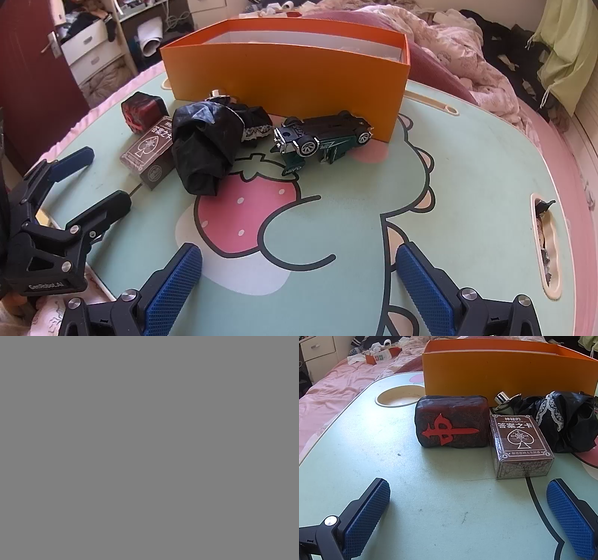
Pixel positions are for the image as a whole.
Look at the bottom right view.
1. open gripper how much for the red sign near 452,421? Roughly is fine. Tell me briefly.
I'd estimate 0.04 meters.
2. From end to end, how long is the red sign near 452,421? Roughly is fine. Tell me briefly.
I'd put the red sign near 452,421 at 0.06 meters.
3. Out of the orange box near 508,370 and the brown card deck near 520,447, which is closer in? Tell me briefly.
The brown card deck.
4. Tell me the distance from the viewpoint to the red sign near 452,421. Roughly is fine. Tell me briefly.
About 0.14 meters from the camera.
